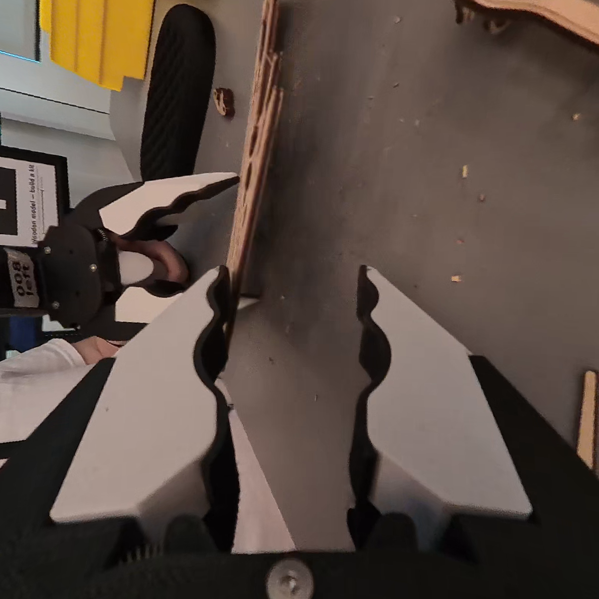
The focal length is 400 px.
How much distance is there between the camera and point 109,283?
284 mm

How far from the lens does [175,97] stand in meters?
0.350

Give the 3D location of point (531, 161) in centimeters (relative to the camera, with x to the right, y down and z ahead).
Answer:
(7.3, -4.4, 12.9)

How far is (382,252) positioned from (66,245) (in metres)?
0.230

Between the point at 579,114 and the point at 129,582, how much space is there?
15.2 cm

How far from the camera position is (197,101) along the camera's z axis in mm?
339

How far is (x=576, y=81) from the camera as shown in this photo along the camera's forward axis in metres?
0.119

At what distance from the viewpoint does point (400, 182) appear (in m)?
0.173

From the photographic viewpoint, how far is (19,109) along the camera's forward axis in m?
2.348

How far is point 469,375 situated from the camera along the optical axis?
87 mm

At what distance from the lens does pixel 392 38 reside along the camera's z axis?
0.578 feet

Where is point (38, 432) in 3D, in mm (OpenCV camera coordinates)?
(-48, 25, 74)

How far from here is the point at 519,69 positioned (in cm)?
13.2

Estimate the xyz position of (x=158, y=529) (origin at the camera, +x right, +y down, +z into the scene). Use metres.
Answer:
(-0.023, 0.037, 0.064)
